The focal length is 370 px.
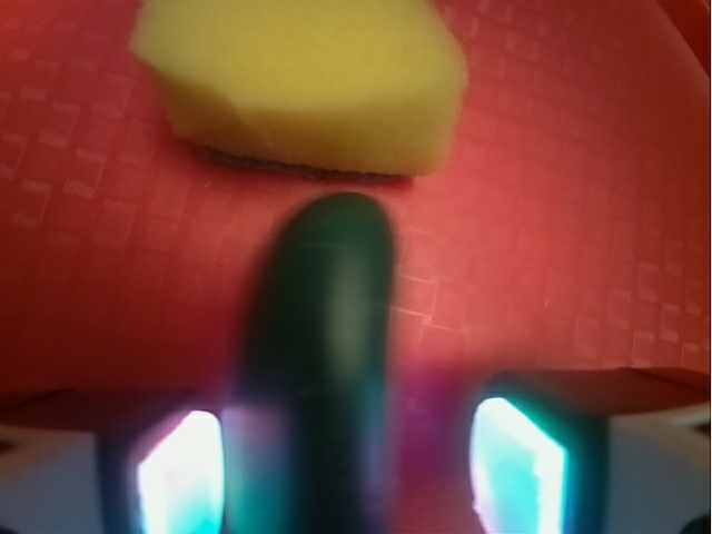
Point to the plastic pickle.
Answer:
(323, 333)

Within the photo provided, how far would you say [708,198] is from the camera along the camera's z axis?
4.11 inches
